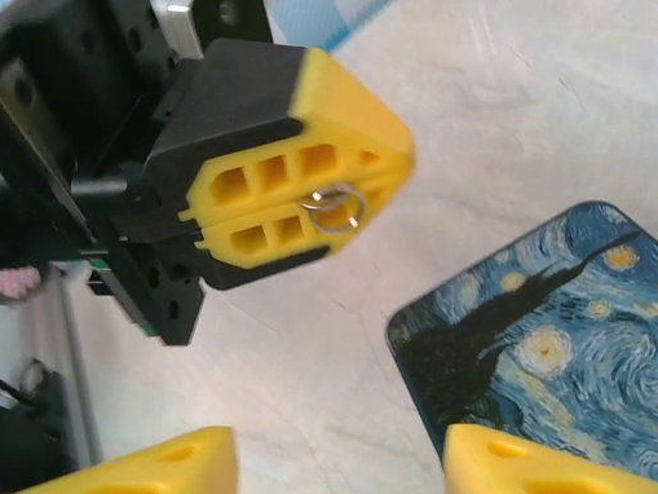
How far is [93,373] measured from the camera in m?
0.492

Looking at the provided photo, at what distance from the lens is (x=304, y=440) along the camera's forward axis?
1.088 ft

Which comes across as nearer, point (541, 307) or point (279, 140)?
point (279, 140)

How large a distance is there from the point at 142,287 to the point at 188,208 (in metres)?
0.034

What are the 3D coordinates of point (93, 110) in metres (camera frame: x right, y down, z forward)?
(-0.061, -0.035, 0.133)

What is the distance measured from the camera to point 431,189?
421 mm

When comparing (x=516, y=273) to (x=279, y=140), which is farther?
(x=516, y=273)

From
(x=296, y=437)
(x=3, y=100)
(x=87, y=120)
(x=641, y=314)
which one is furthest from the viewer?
(x=296, y=437)

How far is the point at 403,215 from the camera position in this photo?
0.418m

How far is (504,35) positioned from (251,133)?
1.547ft

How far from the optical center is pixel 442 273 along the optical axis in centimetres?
36.3

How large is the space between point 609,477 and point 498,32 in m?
0.531

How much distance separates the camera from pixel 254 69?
14.0 centimetres

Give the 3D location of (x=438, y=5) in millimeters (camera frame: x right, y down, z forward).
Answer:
(132, -290, 614)

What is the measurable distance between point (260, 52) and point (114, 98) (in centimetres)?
4.3

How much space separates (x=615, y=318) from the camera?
208 millimetres

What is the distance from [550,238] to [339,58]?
478 mm

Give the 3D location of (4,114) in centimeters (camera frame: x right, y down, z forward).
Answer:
(-7.3, -3.0, 11.5)

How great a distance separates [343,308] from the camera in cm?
38.8

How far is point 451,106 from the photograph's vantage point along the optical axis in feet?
1.569

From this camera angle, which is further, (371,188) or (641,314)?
(641,314)

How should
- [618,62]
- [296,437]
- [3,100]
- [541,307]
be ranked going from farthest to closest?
[618,62] > [296,437] > [541,307] > [3,100]

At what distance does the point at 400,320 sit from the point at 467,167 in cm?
20.2
